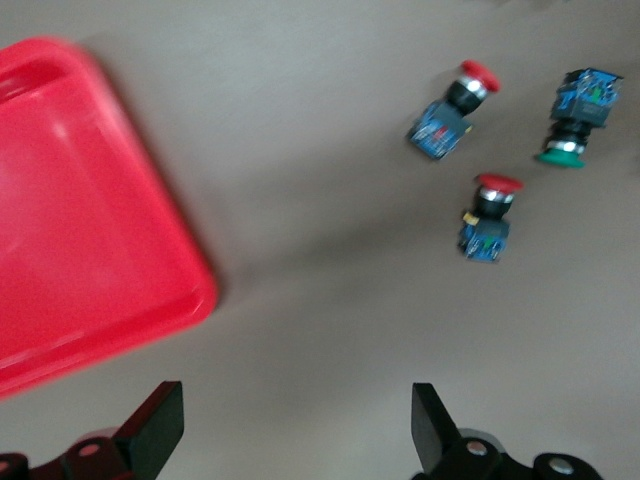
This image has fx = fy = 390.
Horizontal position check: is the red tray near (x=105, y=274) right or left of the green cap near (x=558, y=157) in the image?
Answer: Left.
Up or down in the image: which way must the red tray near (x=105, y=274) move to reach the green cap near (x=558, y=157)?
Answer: Up.
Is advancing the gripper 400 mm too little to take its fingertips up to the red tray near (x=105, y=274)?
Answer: No.
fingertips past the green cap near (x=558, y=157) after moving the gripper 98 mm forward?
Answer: No.
